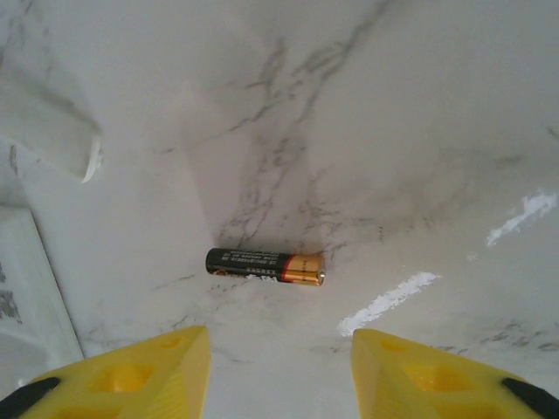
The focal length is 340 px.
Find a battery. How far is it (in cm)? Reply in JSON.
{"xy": [268, 266], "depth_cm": 11.8}
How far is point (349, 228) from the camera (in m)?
0.112
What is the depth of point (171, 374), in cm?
6.6
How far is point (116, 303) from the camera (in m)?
0.169
